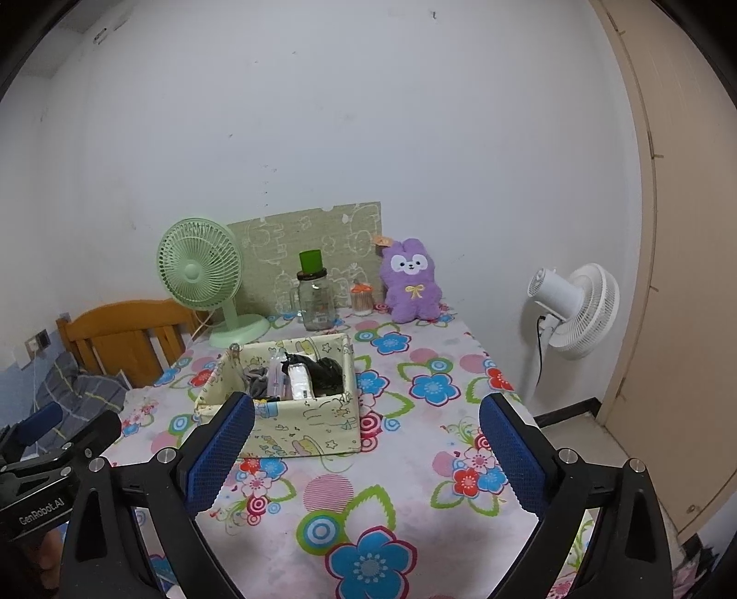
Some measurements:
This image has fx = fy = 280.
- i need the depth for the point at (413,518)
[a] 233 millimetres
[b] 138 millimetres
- [a] 233 millimetres
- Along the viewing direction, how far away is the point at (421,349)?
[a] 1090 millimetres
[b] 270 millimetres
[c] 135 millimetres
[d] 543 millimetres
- [d] 543 millimetres
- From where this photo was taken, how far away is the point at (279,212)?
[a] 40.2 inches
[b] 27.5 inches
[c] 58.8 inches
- [b] 27.5 inches
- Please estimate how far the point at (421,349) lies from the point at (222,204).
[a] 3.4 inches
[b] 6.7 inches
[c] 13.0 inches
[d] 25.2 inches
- [d] 25.2 inches
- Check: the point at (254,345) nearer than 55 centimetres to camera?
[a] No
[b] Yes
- [b] Yes
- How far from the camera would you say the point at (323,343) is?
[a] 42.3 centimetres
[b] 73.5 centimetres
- [a] 42.3 centimetres
